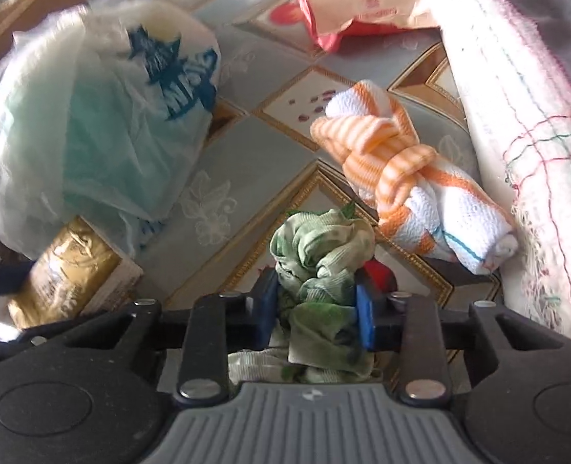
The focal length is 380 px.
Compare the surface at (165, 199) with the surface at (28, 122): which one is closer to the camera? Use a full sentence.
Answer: Of the surface at (165, 199) and the surface at (28, 122), the shallower in depth is the surface at (28, 122).
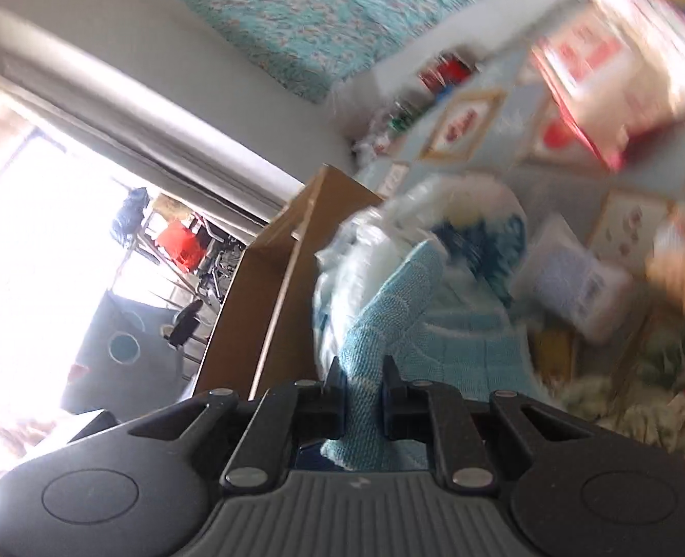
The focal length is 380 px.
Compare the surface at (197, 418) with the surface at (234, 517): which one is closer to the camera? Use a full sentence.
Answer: Of the surface at (197, 418) and the surface at (234, 517), the shallower in depth is the surface at (234, 517).
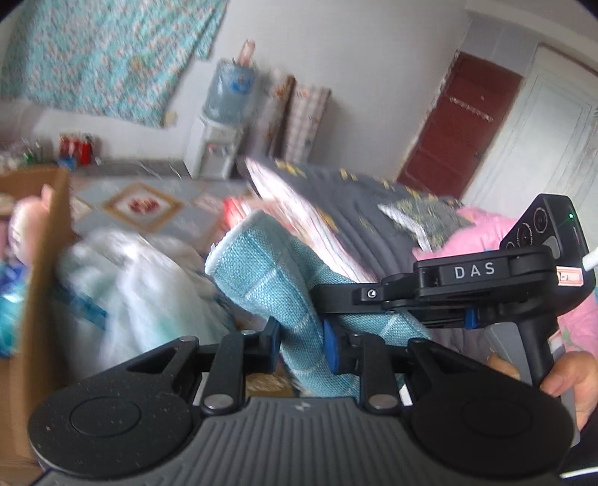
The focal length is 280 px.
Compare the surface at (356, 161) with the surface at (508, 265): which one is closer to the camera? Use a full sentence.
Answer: Of the surface at (356, 161) and the surface at (508, 265), the shallower in depth is the surface at (508, 265).
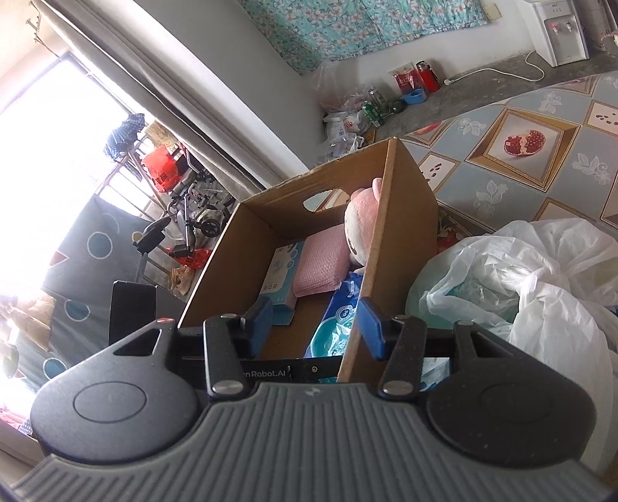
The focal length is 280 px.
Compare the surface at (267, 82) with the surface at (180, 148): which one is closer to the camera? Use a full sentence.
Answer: Of the surface at (267, 82) and the surface at (180, 148), the shallower in depth is the surface at (267, 82).
